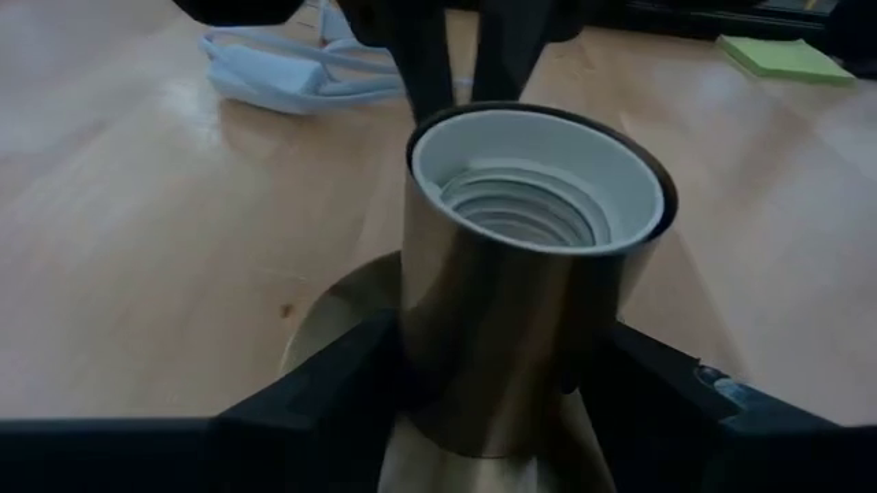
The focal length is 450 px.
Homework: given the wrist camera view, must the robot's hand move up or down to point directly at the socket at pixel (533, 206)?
up
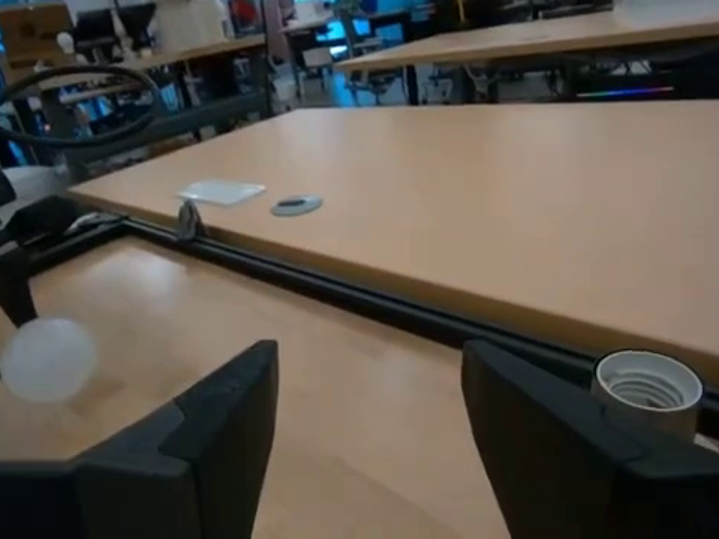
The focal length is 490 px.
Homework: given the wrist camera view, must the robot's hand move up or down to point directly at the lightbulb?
down
